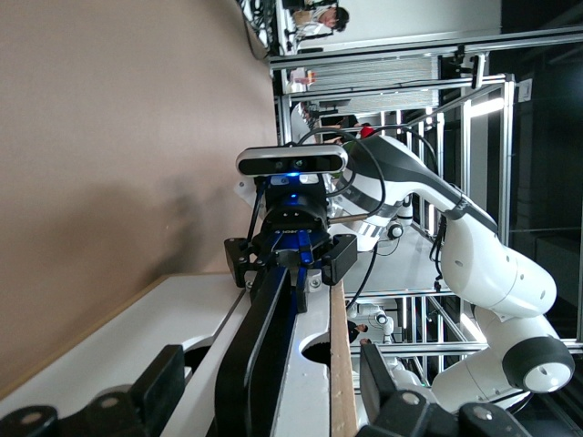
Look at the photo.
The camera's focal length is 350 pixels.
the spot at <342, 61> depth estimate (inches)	51.7
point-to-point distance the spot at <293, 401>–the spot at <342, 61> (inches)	52.8
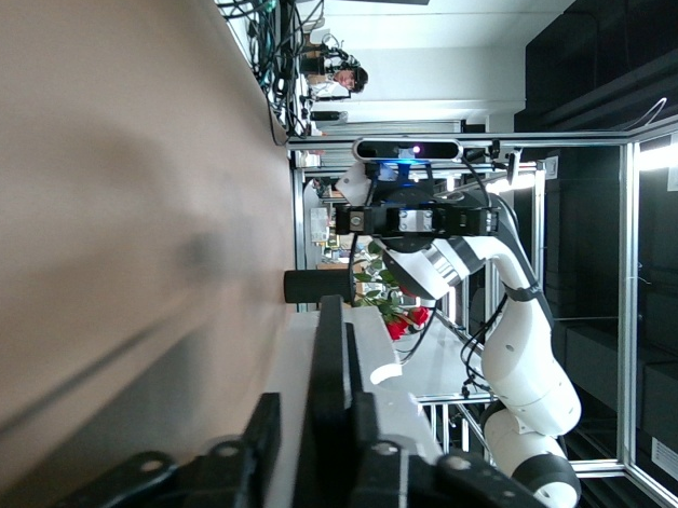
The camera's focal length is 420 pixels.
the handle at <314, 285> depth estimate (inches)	45.0
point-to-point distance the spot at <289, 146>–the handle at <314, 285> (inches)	19.9
